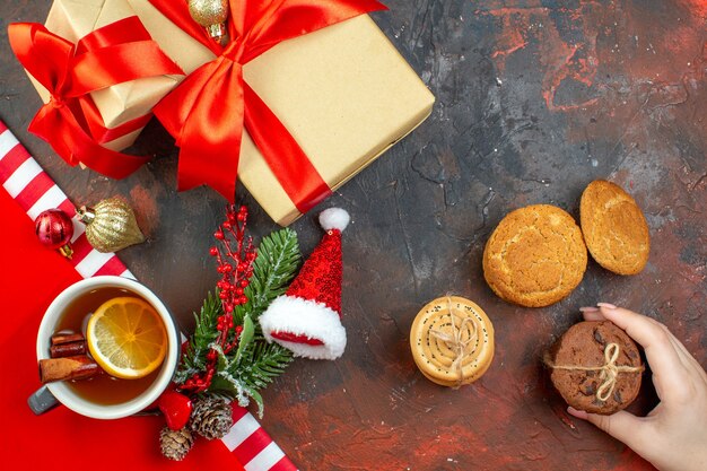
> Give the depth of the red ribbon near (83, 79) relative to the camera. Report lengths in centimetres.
64.4 cm
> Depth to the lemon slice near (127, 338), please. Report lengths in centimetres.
68.0 cm
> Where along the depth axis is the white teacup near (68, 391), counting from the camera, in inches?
25.7 in
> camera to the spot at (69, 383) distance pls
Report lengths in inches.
25.9 in
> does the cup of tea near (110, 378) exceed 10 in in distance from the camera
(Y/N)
Y
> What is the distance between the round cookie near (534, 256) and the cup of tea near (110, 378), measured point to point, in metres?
0.296 m
